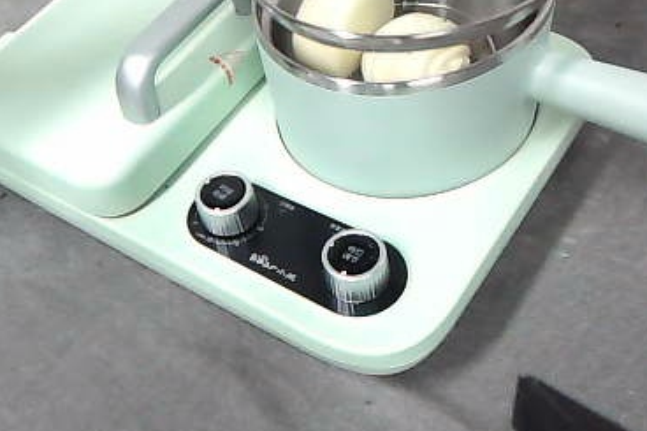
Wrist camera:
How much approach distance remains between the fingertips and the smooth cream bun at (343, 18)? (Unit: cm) That'd be 34.2 centimeters.
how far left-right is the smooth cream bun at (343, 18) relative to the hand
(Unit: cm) For the smooth cream bun at (343, 18): 5.9 centimeters to the right.
